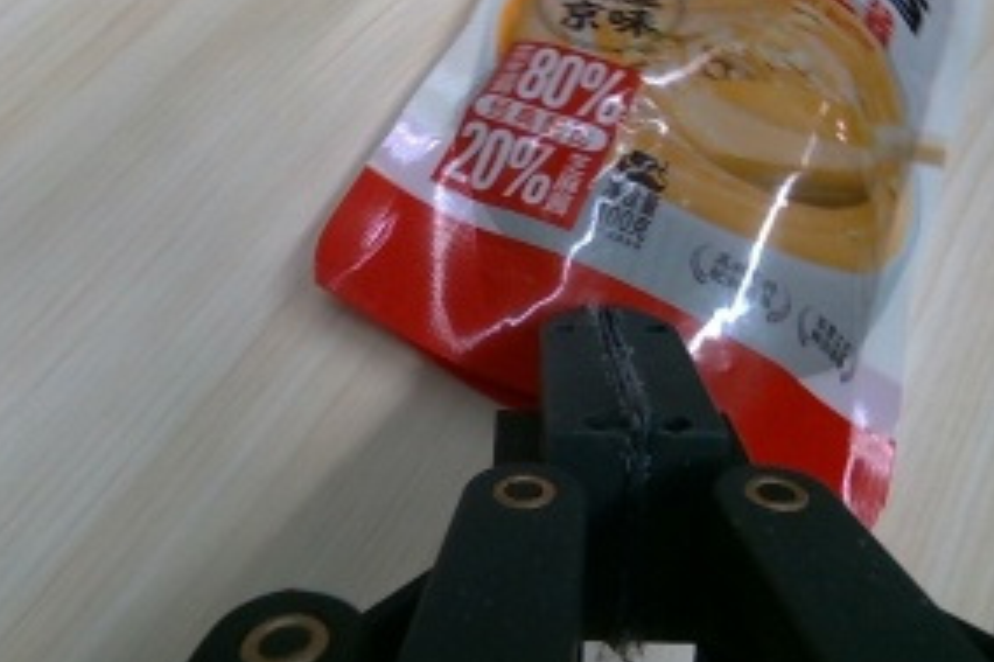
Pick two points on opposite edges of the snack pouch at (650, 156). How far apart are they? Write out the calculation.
Physical size ≈ 10.0 cm
Opposite edges: (406, 108), (928, 212)
Size in pixels = √((928 - 406)² + (212 - 108)²) = 532 px
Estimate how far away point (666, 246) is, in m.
0.11
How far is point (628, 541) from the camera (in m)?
0.08
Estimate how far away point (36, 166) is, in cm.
11.1
